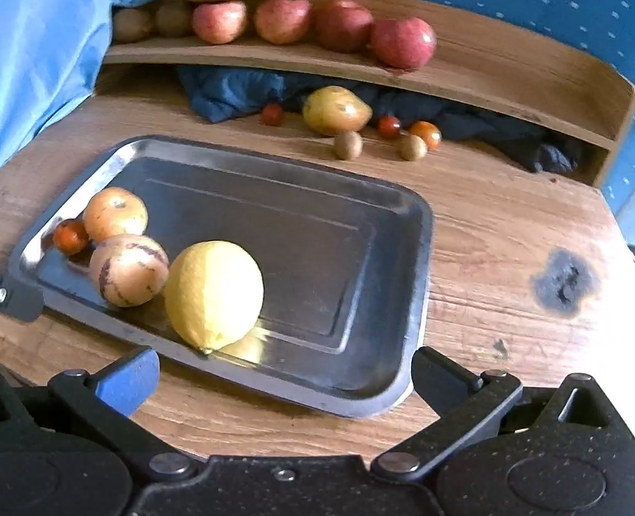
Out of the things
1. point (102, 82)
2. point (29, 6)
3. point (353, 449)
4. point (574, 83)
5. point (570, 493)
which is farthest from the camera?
point (102, 82)

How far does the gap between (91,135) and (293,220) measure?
10.67 inches

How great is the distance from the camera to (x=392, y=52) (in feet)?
1.185

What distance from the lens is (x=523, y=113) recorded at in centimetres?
35.7

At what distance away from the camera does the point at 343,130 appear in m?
0.375

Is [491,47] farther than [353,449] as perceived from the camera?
Yes

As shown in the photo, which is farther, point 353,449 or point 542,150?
point 542,150

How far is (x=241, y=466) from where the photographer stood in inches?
2.18

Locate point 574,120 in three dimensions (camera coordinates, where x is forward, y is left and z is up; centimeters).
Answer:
(35.7, -29.6, 15.4)

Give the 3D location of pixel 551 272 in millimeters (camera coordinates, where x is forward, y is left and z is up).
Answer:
(290, -199, -13)

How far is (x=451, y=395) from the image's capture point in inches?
3.96

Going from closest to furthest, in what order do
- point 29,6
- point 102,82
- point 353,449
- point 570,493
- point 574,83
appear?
point 570,493 < point 353,449 < point 29,6 < point 574,83 < point 102,82

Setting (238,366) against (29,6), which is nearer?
(238,366)

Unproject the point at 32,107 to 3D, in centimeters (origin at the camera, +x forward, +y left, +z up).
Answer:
(33.8, 32.5, 17.5)

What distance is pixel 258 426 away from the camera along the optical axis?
7.76 inches

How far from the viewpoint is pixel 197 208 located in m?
0.307

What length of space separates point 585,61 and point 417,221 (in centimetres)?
36.0

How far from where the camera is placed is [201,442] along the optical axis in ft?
0.615

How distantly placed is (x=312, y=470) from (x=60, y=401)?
5.7cm

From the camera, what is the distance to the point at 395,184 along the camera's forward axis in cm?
32.6

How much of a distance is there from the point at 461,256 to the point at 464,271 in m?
0.016

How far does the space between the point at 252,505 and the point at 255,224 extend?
0.862 feet

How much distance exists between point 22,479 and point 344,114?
0.374 m
